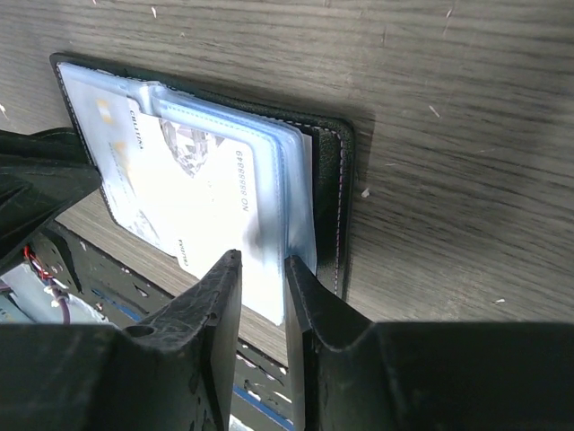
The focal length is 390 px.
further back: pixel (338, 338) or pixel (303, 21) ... pixel (303, 21)
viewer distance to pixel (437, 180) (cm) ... 10.6
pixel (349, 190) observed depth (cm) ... 12.0
